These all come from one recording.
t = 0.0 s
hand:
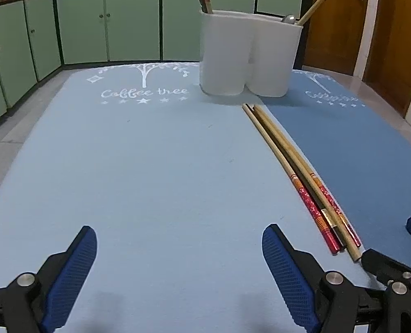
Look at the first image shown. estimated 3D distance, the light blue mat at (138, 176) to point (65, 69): 2275 millimetres
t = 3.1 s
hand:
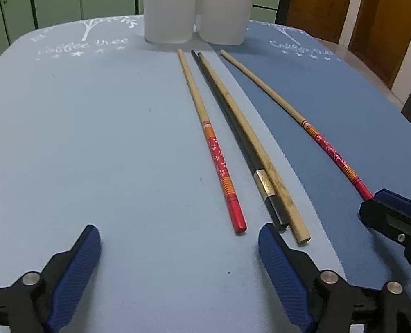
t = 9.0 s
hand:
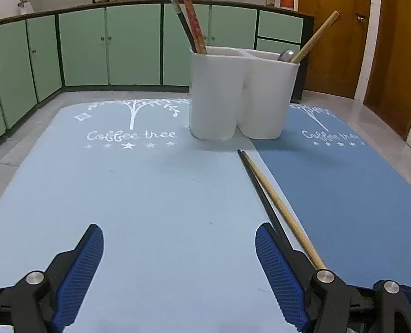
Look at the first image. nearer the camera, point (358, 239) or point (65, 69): point (358, 239)
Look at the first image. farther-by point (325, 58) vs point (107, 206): 2176 millimetres
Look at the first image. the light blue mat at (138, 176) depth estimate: 220 millimetres
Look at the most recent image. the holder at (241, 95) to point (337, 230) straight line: 211 millimetres
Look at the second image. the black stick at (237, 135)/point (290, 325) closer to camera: point (290, 325)
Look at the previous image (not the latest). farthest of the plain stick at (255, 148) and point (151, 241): the plain stick at (255, 148)
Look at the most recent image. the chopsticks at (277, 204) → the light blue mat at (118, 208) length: 162 millimetres
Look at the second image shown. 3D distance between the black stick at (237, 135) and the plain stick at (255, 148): 19 millimetres
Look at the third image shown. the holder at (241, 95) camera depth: 330 millimetres
